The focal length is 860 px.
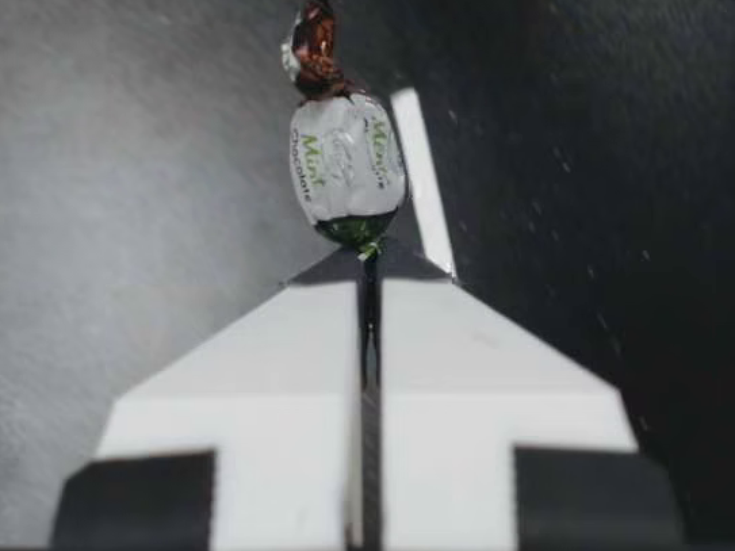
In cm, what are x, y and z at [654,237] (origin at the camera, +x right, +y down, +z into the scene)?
(10.0, -1.3, 30.2)

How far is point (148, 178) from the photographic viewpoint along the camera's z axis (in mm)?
342

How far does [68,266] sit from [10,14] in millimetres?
108

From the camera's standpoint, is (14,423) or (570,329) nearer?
(570,329)

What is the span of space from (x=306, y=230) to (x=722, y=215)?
0.487ft

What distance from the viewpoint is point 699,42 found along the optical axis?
0.301 meters

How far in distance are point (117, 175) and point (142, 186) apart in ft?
0.039

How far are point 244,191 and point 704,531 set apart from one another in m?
0.206

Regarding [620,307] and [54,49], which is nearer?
[620,307]

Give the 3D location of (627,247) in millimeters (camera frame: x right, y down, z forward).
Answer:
(91, -10, 304)

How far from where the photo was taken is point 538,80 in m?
0.312

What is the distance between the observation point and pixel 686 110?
302 mm

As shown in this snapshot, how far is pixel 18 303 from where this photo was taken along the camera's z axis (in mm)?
352

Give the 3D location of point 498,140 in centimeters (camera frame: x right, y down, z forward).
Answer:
(4.8, -4.9, 31.4)

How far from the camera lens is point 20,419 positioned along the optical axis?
0.350 meters

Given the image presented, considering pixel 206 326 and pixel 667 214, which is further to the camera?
pixel 206 326

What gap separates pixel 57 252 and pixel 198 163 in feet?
0.229

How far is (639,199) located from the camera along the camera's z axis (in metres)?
0.304

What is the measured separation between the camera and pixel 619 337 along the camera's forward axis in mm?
304

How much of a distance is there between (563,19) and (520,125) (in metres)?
0.041

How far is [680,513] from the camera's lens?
11.78 inches
